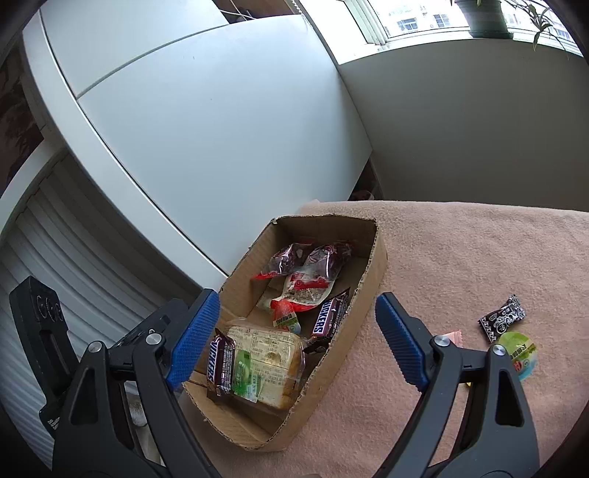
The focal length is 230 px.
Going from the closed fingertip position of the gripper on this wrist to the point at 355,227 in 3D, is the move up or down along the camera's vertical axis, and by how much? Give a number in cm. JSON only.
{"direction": "up", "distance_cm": 4.2}

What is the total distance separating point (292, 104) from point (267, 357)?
0.444 m

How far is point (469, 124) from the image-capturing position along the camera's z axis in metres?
0.440

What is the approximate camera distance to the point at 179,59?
0.231m

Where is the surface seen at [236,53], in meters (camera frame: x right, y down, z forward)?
(-0.105, -0.320, 0.303)

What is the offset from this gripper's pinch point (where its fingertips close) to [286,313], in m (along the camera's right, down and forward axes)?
(-0.011, 0.054, 0.113)

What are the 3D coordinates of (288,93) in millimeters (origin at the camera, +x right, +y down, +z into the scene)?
(-14, -289, 407)

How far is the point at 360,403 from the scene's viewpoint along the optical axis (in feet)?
0.505

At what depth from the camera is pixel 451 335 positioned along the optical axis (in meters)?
0.154

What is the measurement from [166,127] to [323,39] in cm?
53.6

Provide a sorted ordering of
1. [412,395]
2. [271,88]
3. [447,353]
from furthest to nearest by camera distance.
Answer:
[271,88] > [412,395] > [447,353]

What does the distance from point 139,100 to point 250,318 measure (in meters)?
0.335

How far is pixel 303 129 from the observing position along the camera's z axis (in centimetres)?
44.4

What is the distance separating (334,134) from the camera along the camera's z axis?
533mm

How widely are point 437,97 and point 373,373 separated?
648 mm

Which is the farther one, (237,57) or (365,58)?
(365,58)

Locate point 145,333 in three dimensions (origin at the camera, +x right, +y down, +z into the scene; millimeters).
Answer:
(-99, 67, 115)

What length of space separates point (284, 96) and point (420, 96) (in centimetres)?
38.9

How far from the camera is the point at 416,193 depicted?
28.55 inches

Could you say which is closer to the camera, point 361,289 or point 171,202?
point 361,289

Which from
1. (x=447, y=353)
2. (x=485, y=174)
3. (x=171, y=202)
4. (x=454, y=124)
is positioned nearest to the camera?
(x=447, y=353)

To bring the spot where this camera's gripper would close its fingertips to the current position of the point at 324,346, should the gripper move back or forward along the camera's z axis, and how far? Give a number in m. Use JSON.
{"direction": "forward", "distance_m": 0.054}

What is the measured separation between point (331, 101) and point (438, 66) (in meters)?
0.323

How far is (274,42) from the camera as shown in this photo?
36.0cm

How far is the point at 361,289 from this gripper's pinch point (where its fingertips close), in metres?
0.077

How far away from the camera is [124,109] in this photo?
7.57 inches

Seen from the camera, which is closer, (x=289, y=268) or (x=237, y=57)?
(x=289, y=268)
